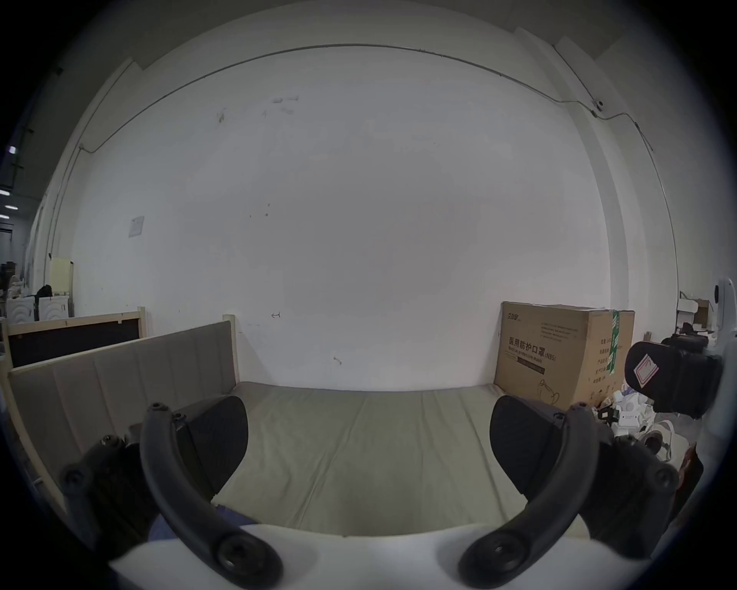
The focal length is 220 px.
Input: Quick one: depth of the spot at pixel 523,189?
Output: Approximately 108.0 cm.
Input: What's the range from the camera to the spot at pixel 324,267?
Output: Approximately 107.7 cm.
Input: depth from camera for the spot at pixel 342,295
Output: Approximately 108.4 cm.
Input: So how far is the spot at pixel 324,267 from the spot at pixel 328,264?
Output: Approximately 2.5 cm.
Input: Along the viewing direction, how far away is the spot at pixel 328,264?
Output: Approximately 107.7 cm.
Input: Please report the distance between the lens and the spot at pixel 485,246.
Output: Approximately 109.0 cm.
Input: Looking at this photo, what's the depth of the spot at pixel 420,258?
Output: Approximately 108.6 cm.
